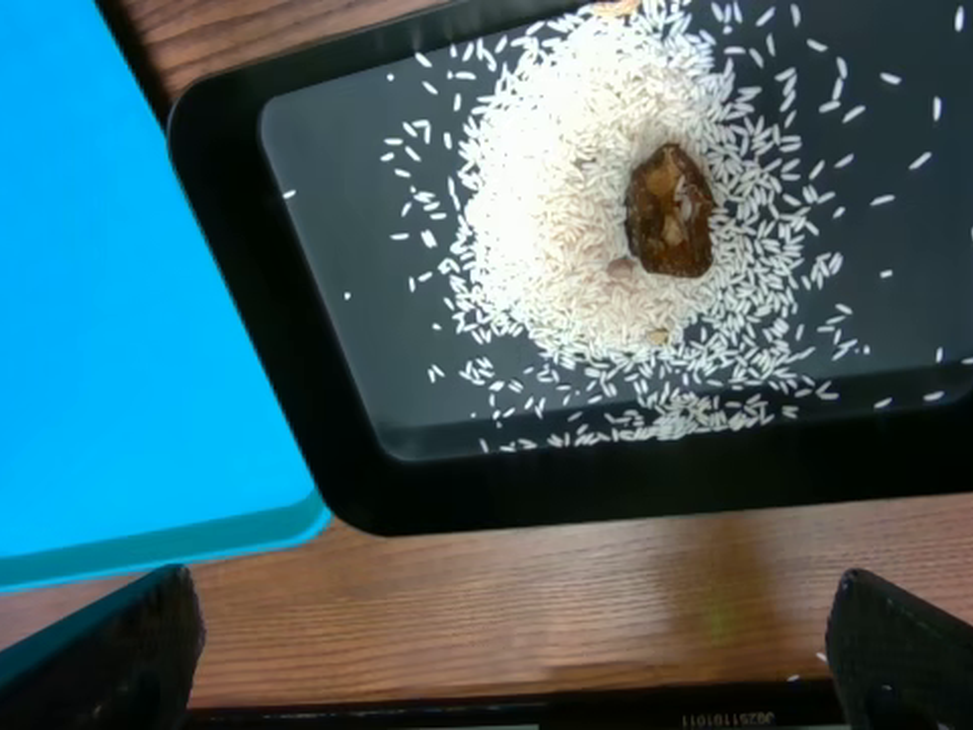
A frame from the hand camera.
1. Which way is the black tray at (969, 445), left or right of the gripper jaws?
right
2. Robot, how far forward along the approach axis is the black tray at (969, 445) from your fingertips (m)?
around 0.136 m
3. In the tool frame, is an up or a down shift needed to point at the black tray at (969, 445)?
down
